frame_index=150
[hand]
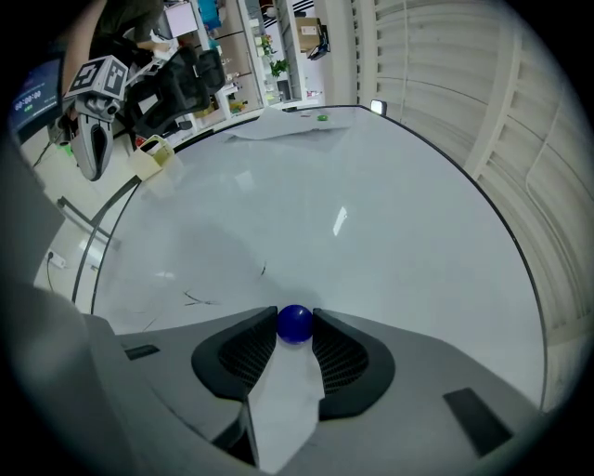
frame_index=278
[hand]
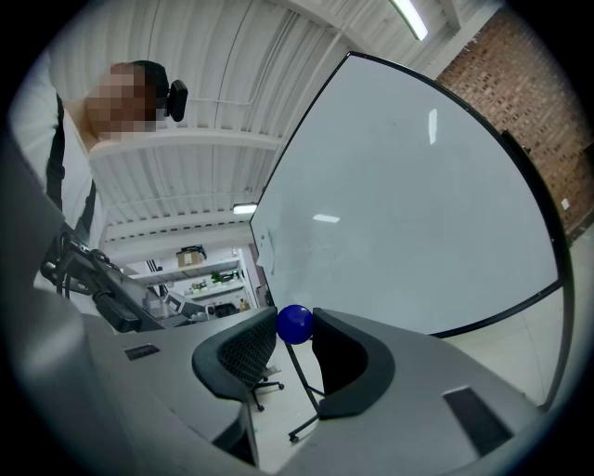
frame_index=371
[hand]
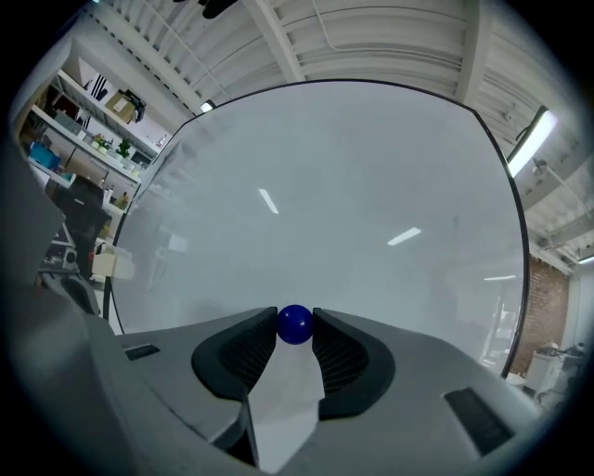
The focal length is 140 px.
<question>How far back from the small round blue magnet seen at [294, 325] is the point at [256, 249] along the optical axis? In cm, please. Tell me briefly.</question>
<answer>by 9.2 centimetres</answer>
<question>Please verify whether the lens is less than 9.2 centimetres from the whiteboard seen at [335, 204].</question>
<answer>no</answer>
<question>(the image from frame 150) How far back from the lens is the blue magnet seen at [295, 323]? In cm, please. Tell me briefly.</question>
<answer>That's 9.4 centimetres.</answer>
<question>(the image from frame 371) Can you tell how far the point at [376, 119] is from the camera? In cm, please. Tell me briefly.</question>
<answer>The depth is 21.4 centimetres.</answer>
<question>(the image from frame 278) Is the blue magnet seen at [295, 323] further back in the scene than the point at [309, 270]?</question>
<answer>no</answer>
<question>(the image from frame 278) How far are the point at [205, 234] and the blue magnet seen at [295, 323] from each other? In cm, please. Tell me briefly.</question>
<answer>Close to 349.9 centimetres.</answer>
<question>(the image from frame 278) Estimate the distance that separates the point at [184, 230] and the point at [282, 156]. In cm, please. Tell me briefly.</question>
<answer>Roughly 316.7 centimetres in a straight line.</answer>
